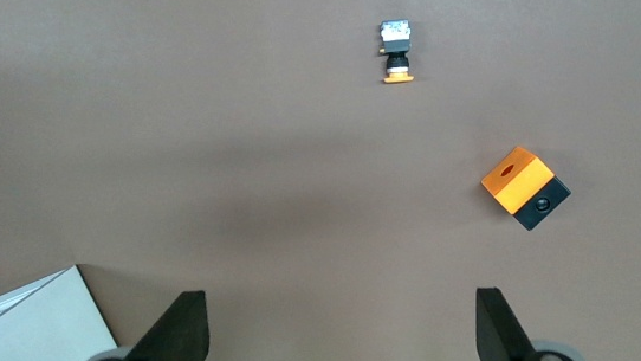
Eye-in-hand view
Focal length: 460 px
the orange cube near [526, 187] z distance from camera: 55.3 cm
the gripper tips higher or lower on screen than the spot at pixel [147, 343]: Higher
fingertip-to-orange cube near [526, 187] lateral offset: Right by 20.2 cm
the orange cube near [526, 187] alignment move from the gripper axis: Right by 20.2 cm and down by 5.4 cm
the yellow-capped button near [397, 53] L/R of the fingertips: Right
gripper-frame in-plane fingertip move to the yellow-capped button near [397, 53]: Right by 4.8 cm and up by 10.8 cm
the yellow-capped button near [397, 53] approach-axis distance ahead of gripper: 43.3 cm
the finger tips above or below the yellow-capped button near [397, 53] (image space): Below
